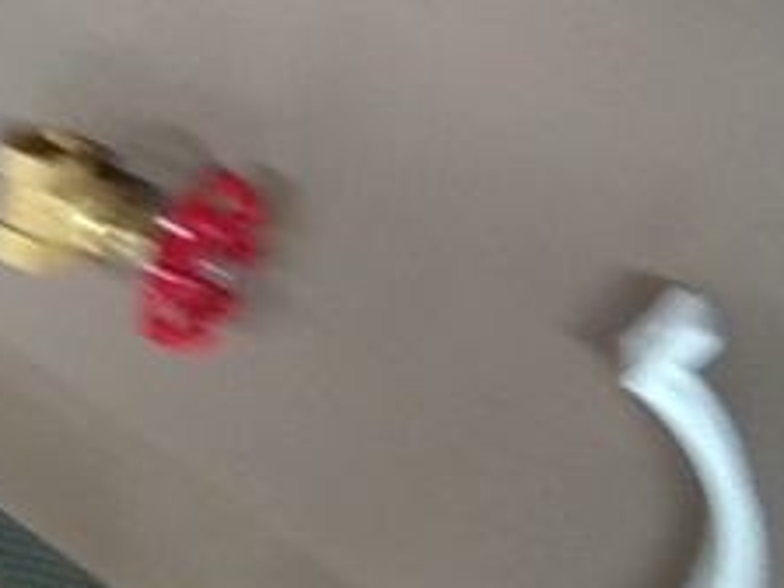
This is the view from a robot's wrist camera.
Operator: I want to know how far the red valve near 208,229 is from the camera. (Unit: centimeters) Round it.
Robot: 35 cm
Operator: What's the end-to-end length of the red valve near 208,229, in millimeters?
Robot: 49 mm
